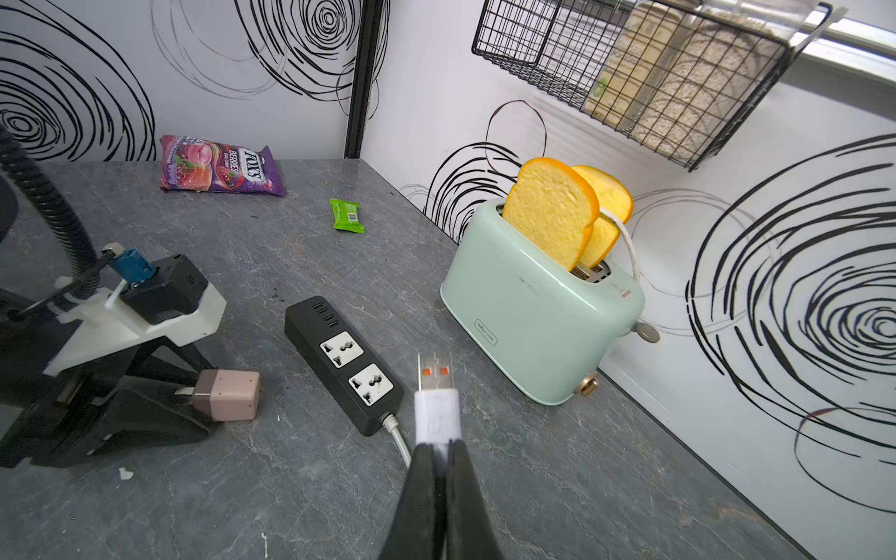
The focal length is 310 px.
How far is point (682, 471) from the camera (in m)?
0.406
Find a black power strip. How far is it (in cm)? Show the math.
Position in the image: (356, 378)
Edges: (299, 303), (386, 415)
Apparent size = sqrt((386 - 299)^2 + (415 - 303)^2) = 142 px
True size ≈ 15.7 cm
Distance from the camera = focal length * true size / apparent size = 310 * 15.7 / 142 = 34.3 cm
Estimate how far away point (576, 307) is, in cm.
32.3
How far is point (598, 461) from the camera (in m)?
0.377
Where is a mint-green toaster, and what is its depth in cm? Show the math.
Position in the image: (546, 318)
Edges: (453, 260), (606, 351)
Apparent size = sqrt((606 - 453)^2 + (351 - 260)^2) = 178 px
True size ≈ 21.2 cm
Distance from the camera = focal length * true size / apparent size = 310 * 21.2 / 178 = 36.9 cm
